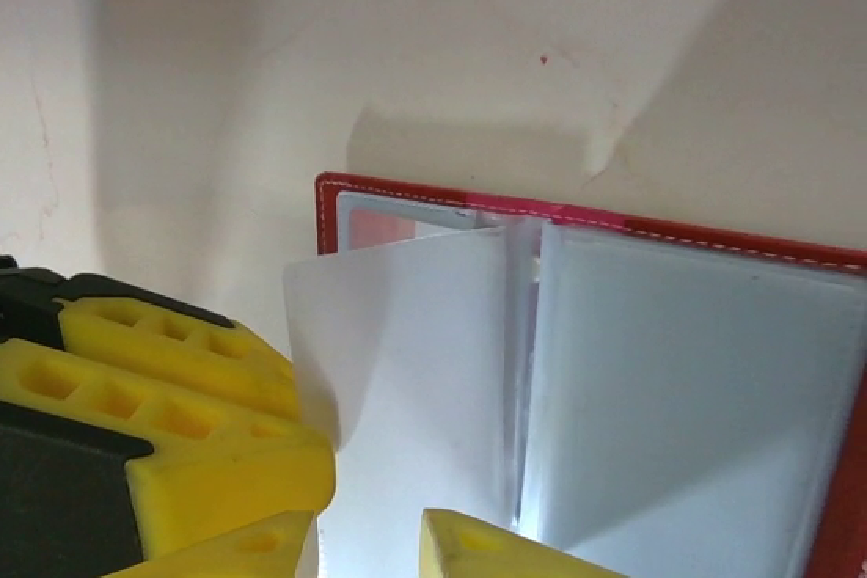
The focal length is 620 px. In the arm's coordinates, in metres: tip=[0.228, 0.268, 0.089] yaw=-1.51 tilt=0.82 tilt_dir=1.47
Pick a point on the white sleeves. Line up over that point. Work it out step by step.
White sleeves: pixel (412, 368)
Spot straight below the gripper: (595, 399)
Offset right in the image: about -0.029 m
Offset up in the image: about 0.007 m
Image right, in the arm's axes = (cos(yaw), sin(yaw)) = (cos(-1.51), sin(-1.51)) = (0.061, -0.998)
Image up, in the arm's axes = (-sin(yaw), cos(yaw)) = (0.998, 0.061)
Move = offset right * image right + offset up * image up = -0.029 * (0.061, -0.998) + 0.007 * (0.998, 0.061) = (0.005, 0.029) m
Goal = tip + move = (0.228, 0.268) + (0.005, 0.029) = (0.233, 0.297) m
Length of the move = sqrt(0.005^2 + 0.029^2) = 0.029 m
Lined up before moving (within 0.02 m)? 0.029 >= 0.02, so no
